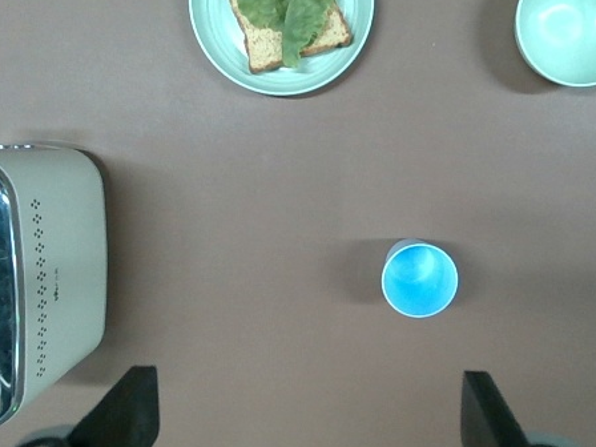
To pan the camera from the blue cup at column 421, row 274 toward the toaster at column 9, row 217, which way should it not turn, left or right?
right
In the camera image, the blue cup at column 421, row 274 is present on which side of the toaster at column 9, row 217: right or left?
right
